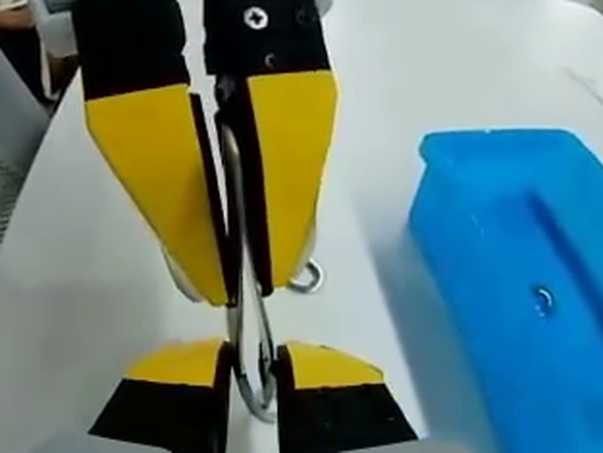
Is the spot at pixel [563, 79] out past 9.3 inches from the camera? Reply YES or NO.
YES
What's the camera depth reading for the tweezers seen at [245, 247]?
approximately 3.5 inches
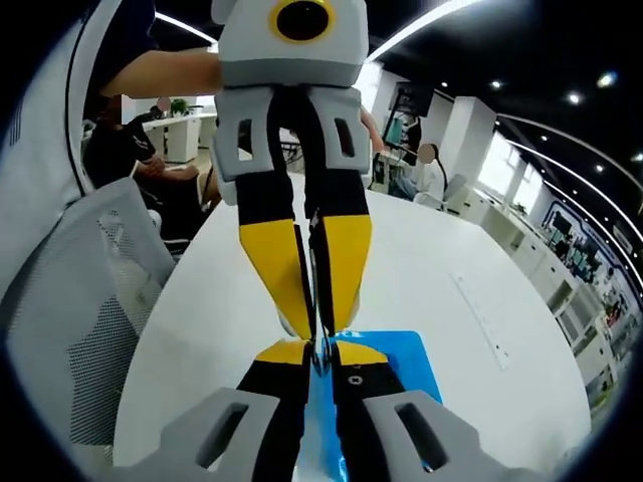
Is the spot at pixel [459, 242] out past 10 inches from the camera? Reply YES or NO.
YES
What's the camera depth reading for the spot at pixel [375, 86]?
approximately 128.1 inches
